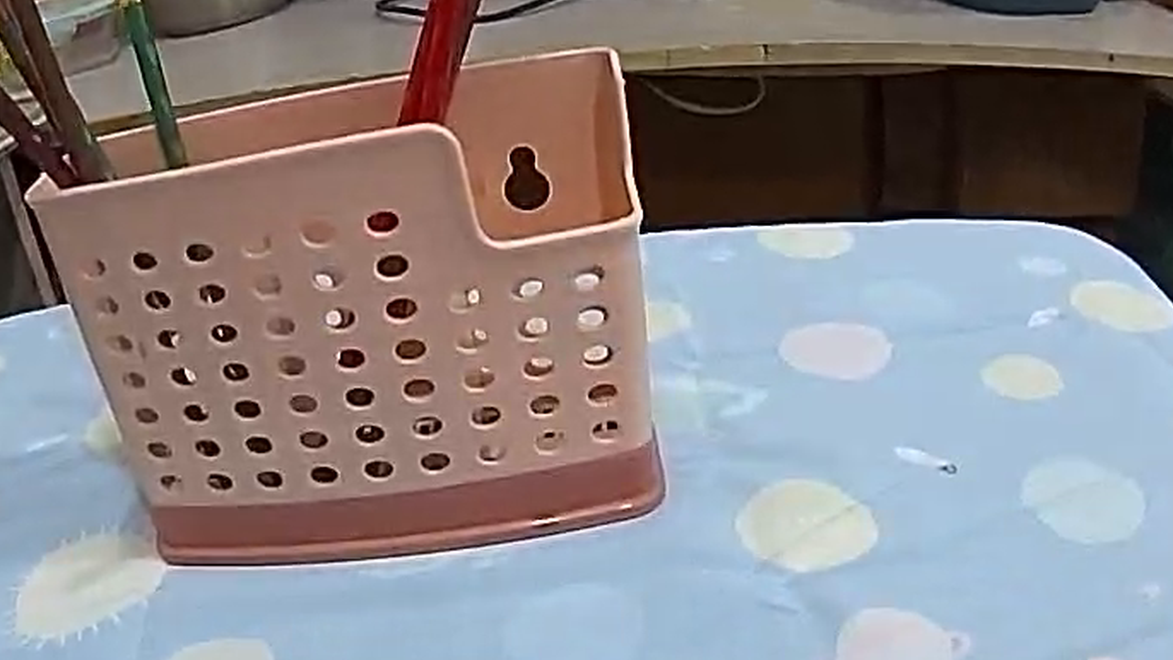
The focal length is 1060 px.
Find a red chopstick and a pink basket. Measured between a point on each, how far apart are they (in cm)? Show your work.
Red chopstick: pixel (423, 86), depth ≈ 31.1 cm
Pink basket: pixel (356, 341), depth ≈ 32.1 cm
Difference in the image plane ≈ 8.1 cm
Depth difference = 32.1 - 31.1 = 1.0 cm
Straight-line distance = √(difference in the image plane² + depth difference²) = √(8.1² + 1.0²) = 8.2 cm
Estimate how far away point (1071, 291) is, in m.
0.43
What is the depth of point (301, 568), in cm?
36.3
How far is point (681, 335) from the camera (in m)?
0.45
